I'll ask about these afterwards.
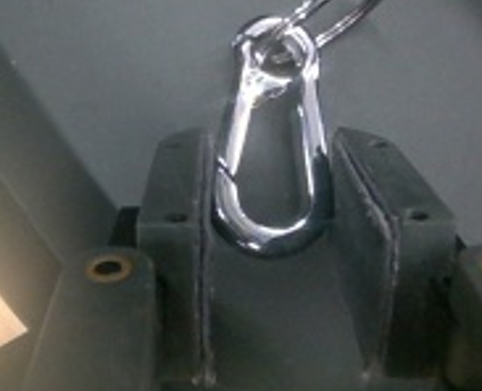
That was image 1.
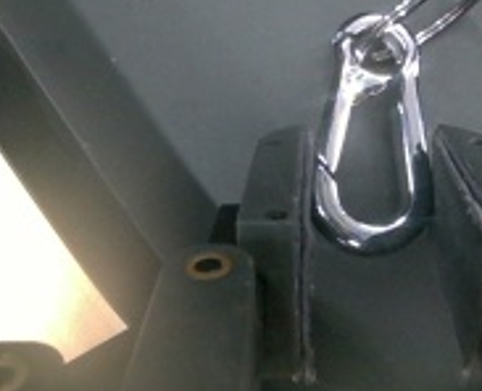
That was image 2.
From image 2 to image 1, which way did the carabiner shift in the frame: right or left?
Left.
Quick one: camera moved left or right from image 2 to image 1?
Right.
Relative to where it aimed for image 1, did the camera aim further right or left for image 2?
Left.
